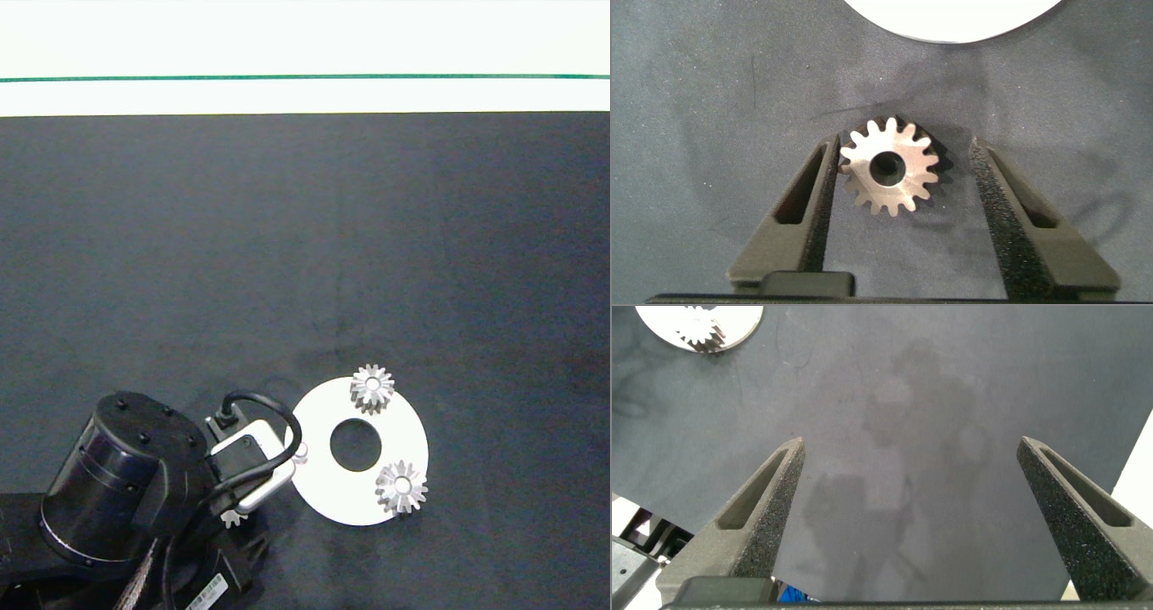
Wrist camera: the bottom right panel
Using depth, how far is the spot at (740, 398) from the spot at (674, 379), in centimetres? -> 7.6 cm
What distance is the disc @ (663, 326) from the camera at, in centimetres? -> 30.8 cm
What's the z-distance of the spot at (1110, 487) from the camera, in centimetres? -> 39.0 cm
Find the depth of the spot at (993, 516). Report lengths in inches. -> 14.3 in
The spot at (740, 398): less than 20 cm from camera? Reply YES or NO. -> NO
